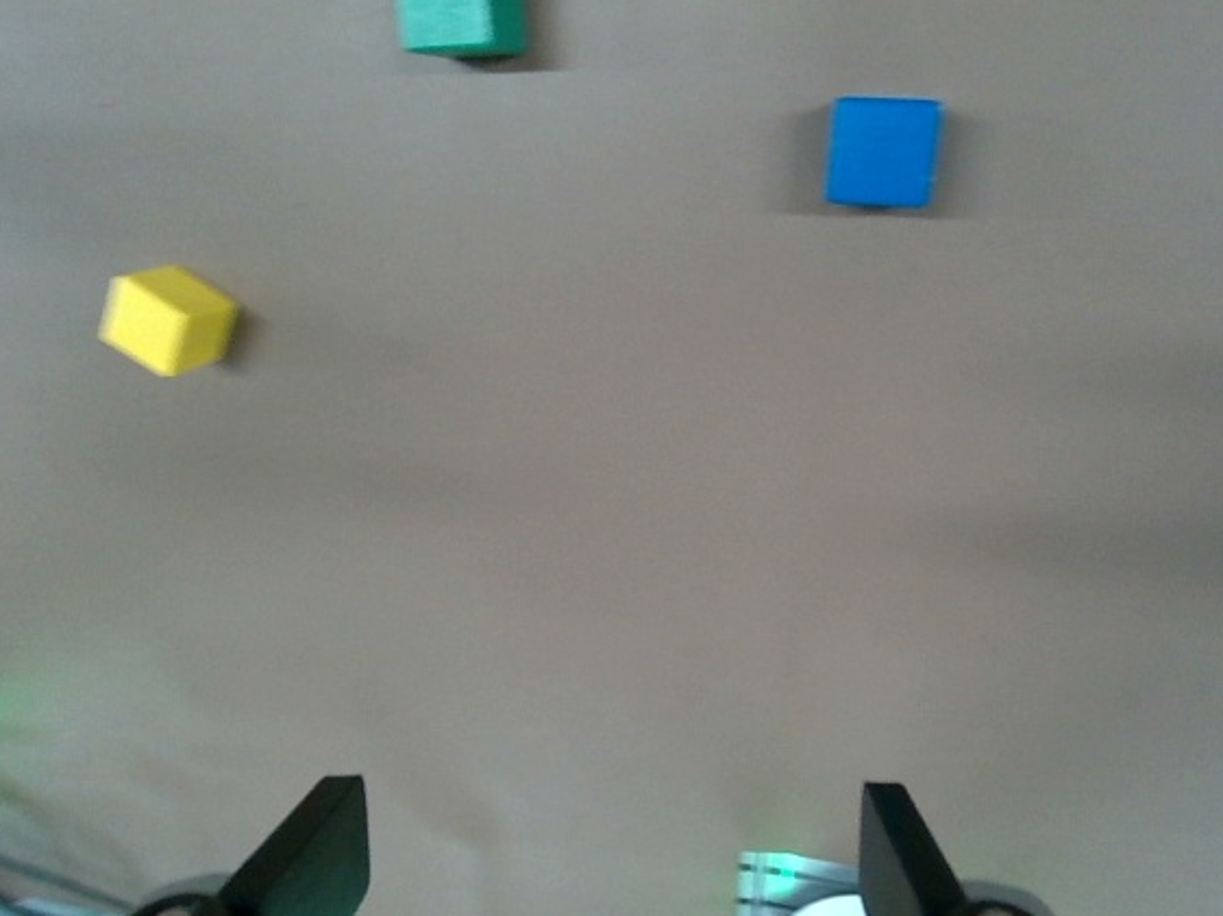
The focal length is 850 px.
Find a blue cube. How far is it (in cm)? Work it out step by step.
Location: (882, 157)
Endpoints: (829, 147), (937, 157)
Apparent size = √((937 − 829)² + (157 − 147)²) = 108 px
Real size ≈ 5.3 cm
Depth = focal length × real size / apparent size = 850 × 5.3 / 108 = 41.7 cm
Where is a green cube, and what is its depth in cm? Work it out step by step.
Location: (451, 14)
Endpoints: (399, 14), (525, 14)
Apparent size = 525 − 399 = 126 px
Real size ≈ 6.7 cm
Depth = focal length × real size / apparent size = 850 × 6.7 / 126 = 45.2 cm
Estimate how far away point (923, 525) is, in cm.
53.9
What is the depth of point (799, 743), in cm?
62.7
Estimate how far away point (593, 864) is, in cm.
72.4
